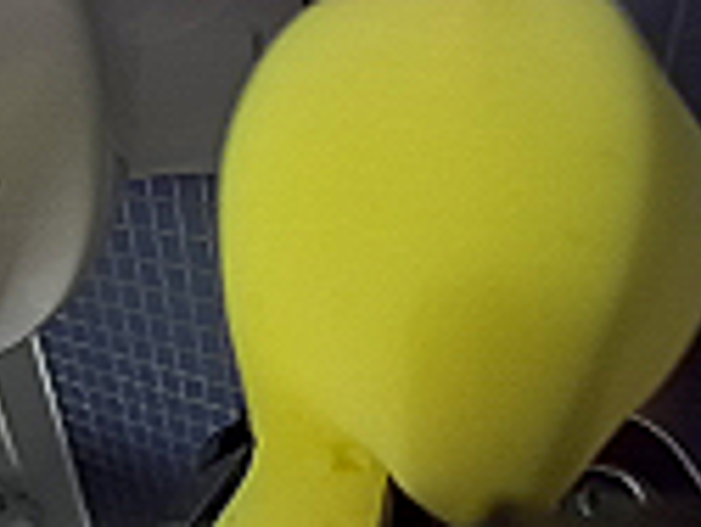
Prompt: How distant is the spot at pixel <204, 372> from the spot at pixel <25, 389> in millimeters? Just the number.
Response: 419

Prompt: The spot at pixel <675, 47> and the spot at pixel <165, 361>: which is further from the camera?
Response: spot at pixel <165, 361>

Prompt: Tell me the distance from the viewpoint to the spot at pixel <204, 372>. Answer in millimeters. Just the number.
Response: 794

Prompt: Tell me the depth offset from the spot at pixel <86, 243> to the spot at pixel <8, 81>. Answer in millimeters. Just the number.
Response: -56

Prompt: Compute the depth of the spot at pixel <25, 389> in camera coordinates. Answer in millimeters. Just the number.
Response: 935

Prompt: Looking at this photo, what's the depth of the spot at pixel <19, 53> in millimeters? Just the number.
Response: 204

